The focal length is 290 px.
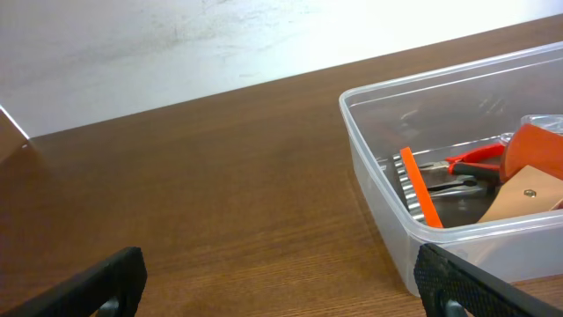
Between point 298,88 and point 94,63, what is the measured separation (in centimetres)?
39.8

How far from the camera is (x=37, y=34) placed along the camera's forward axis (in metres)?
0.513

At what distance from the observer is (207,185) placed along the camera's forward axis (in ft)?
1.246

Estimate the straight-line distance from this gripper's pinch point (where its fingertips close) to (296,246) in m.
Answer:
0.192

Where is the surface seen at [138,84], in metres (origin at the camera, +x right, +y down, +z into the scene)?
(-0.293, -0.151, 0.579)

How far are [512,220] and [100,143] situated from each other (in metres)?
0.611

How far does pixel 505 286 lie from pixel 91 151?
0.615 meters

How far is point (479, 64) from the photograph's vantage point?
0.283 meters

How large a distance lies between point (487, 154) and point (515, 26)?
1.472ft

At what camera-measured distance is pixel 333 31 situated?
0.556 m

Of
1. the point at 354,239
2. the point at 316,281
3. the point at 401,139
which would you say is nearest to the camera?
the point at 316,281

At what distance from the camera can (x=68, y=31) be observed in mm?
514

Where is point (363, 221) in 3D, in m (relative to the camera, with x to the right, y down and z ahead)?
(0.081, 0.062, 0.286)

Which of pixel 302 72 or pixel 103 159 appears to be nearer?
pixel 103 159

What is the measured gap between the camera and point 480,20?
0.565 metres

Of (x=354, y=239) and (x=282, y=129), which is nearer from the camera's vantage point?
(x=354, y=239)

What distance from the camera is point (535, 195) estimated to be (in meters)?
0.222

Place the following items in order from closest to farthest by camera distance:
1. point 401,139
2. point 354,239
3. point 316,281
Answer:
point 316,281 < point 354,239 < point 401,139

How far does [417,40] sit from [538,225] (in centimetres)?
52.6

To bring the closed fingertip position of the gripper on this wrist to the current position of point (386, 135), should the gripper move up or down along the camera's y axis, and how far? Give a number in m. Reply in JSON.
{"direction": "up", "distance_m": 0.061}

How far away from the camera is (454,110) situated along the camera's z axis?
309mm

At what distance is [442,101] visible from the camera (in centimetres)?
30.3

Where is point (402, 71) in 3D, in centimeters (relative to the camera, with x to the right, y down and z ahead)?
(21.8, -15.9, 51.7)

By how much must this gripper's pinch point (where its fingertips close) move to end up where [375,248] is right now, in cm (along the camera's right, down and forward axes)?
(8.6, 4.8, 16.5)

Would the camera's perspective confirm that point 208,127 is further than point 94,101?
No

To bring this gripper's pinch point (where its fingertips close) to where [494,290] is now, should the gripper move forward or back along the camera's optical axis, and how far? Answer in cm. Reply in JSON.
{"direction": "back", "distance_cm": 3.3}

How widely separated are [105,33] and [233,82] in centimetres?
24.7
